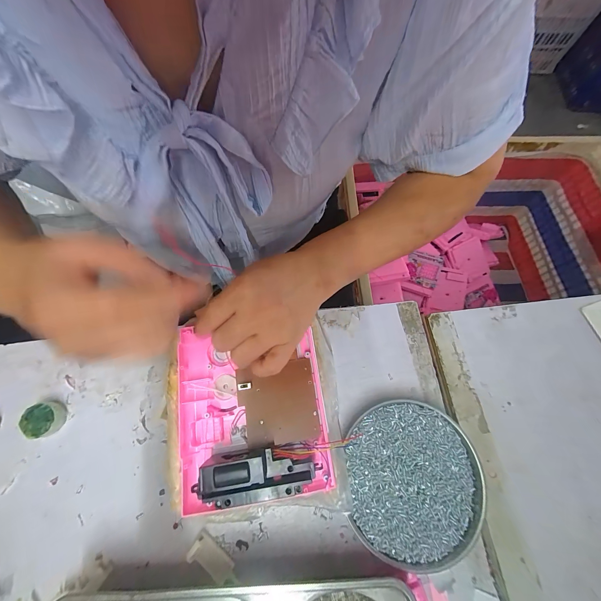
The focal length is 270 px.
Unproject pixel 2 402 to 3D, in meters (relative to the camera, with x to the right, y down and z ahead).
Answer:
(-0.316, 0.108, 0.283)

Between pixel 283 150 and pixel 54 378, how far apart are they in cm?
33.8

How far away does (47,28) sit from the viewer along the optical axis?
0.130m

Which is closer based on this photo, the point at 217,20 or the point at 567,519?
the point at 217,20

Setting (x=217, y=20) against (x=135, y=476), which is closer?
(x=217, y=20)

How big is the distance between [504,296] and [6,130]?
1390 mm

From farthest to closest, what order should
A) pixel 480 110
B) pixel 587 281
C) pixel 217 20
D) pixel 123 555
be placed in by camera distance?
pixel 587 281 → pixel 123 555 → pixel 480 110 → pixel 217 20

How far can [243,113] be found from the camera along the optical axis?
0.182 meters

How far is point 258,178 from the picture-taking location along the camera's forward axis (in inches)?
8.83

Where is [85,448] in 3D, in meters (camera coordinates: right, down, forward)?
(-0.220, 0.151, 0.274)

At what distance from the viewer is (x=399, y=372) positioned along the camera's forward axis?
308mm

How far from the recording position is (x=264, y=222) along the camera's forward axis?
0.274 meters

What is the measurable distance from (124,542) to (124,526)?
0.012m

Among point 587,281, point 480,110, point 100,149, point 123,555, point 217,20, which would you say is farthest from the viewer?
point 587,281

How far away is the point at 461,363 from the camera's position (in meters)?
0.300

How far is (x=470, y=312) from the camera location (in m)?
0.322

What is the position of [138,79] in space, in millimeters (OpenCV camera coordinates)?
(-92, -126, 152)

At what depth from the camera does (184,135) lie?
0.574 ft

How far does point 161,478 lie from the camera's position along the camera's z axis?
0.871 ft

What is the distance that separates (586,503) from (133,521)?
0.435 m

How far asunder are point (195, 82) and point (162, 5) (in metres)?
0.034

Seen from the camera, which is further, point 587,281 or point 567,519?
point 587,281

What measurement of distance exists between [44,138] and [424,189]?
304mm
